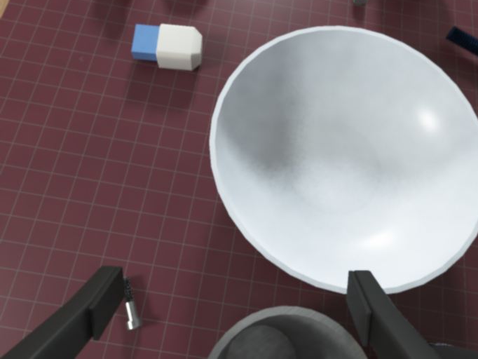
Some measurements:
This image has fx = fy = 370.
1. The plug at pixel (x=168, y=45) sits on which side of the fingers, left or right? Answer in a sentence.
Relative to the gripper, the plug at pixel (x=168, y=45) is on the left.
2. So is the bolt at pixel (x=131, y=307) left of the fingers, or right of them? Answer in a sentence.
To bring the tool in line with the bolt at pixel (x=131, y=307), nudge it left.
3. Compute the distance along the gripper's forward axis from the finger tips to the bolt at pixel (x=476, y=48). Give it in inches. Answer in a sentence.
In the pointing direction, the distance still to close between the jaws and the bolt at pixel (x=476, y=48) is 7.2 inches.
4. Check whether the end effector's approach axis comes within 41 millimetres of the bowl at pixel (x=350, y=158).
no
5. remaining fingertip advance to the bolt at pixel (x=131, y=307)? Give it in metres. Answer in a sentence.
The bolt at pixel (x=131, y=307) lies ahead of the gripper tips, along the gripper axis, by 0.051 metres.
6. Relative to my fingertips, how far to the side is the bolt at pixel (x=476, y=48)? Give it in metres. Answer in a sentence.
Seen from the wrist camera, the bolt at pixel (x=476, y=48) is offset from the fingertips by 0.182 metres to the right.
